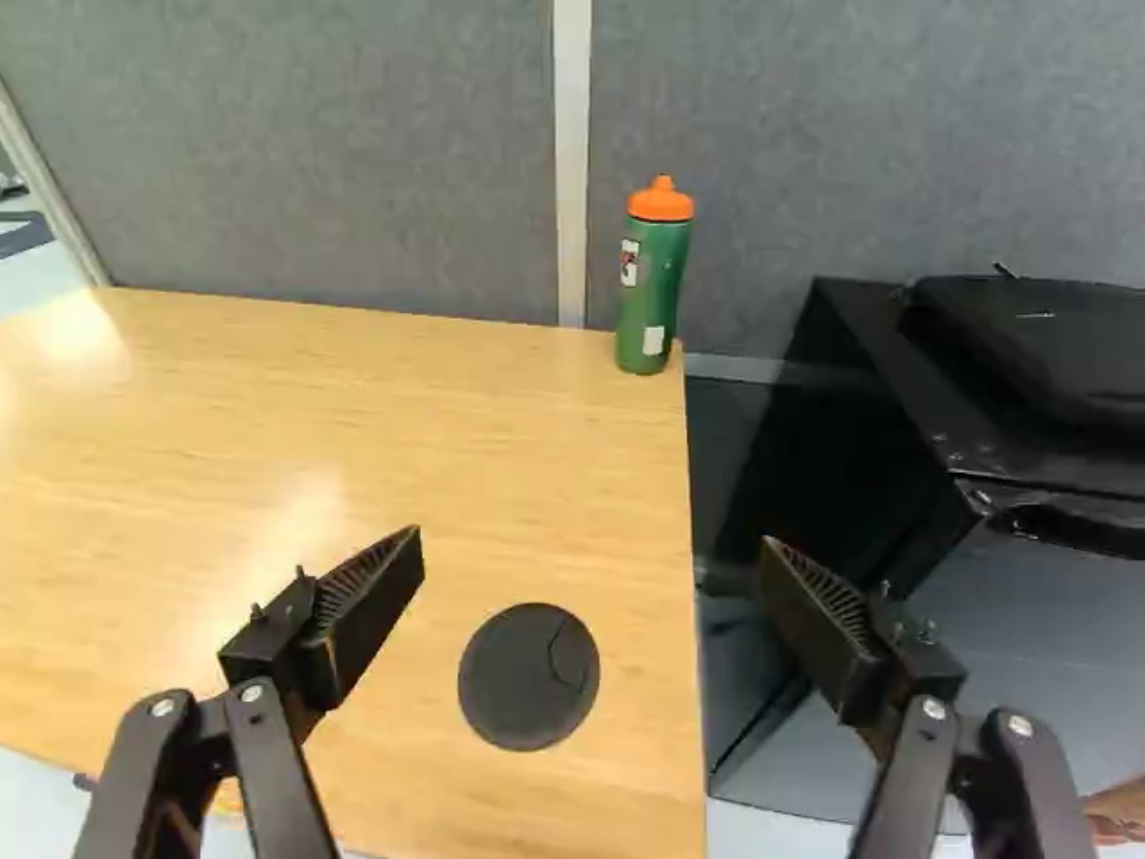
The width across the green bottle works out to 0.068 meters.
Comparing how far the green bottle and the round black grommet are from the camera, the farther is the green bottle.
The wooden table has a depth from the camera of 0.476 meters.
